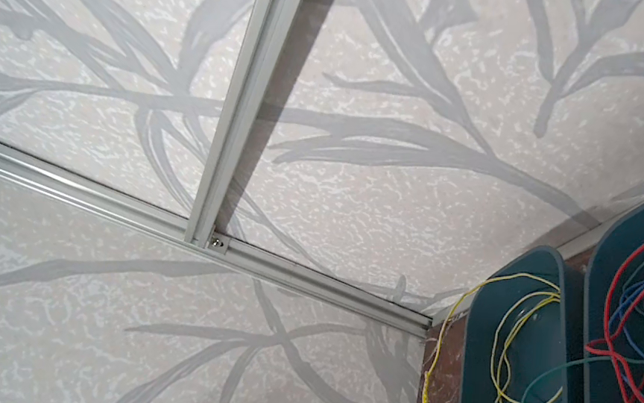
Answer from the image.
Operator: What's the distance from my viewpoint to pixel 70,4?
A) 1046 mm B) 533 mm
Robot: B
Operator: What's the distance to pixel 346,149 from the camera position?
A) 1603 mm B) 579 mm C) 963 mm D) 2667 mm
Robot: B
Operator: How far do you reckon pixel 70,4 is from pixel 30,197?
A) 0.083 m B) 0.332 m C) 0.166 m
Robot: B
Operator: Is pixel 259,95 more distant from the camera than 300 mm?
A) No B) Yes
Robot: B
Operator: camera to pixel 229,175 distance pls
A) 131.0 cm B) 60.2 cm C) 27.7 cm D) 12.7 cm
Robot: B
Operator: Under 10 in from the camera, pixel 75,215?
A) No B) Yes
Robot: A
